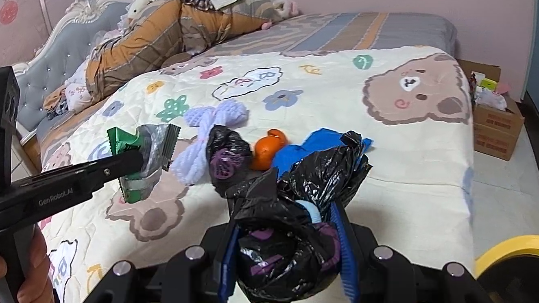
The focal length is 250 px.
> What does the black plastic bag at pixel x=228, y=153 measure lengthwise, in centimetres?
My estimate is 8.3 cm.
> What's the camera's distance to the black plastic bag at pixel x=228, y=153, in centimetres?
It's roughly 28.8 cm from the lens.
